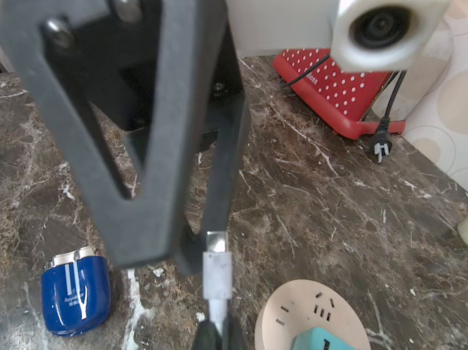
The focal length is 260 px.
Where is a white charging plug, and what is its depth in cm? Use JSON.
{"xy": [216, 273], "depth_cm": 9.2}
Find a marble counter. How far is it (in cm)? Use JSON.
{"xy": [331, 216], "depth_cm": 36.7}
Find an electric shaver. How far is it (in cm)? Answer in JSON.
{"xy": [76, 296], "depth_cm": 22.8}
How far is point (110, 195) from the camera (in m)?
0.07
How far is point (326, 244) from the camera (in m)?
0.34
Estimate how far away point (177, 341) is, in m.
0.25
